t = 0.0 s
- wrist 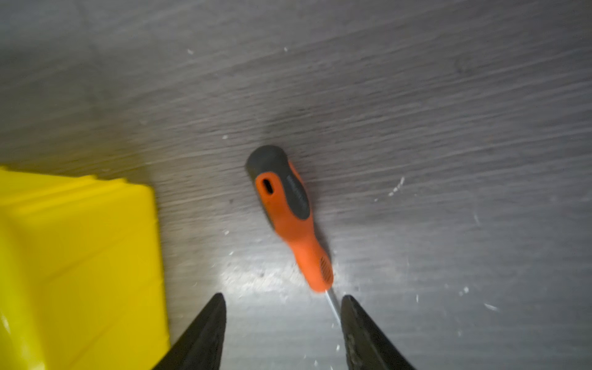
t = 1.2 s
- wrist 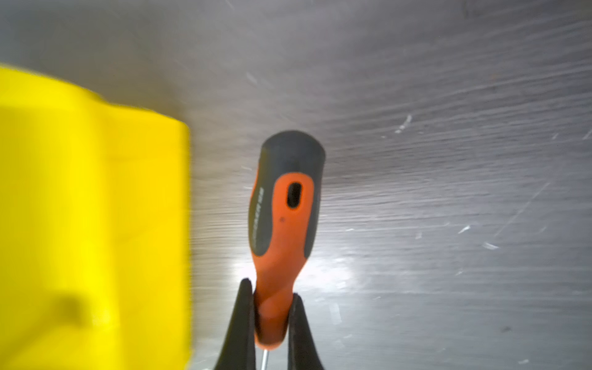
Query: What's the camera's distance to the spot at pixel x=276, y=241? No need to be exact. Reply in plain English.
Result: Judging by eye, the spot at pixel x=276, y=241 is 3 inches from the camera.
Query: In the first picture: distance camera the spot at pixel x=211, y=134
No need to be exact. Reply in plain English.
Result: The distance from the camera to the spot at pixel x=211, y=134 is 5 inches.
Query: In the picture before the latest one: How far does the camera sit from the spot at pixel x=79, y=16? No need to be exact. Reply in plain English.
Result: Seen from the camera, the spot at pixel x=79, y=16 lies at a depth of 5 inches.
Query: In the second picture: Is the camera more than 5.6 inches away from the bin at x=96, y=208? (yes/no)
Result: No
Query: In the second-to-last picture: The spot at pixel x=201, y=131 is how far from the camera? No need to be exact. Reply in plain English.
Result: The depth at the spot at pixel x=201, y=131 is 5 inches.
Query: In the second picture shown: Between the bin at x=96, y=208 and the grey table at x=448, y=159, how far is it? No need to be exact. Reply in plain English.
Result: In the real scene, the grey table at x=448, y=159 and the bin at x=96, y=208 are separated by 8 inches, point to point.
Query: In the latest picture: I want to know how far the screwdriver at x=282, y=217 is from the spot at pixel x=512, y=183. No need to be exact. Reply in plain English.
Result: A string stretched from the screwdriver at x=282, y=217 to the spot at pixel x=512, y=183 would measure 6 inches.
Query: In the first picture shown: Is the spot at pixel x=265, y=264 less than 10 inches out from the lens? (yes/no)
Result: Yes
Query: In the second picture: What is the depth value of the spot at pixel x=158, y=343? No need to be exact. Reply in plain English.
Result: The camera is separated from the spot at pixel x=158, y=343 by 6 inches.
